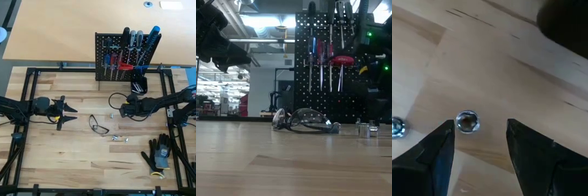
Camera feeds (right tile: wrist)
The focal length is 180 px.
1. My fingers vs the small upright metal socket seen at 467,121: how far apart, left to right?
Left: 1.0 centimetres.
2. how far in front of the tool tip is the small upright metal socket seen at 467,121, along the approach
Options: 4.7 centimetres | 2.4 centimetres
2.4 centimetres
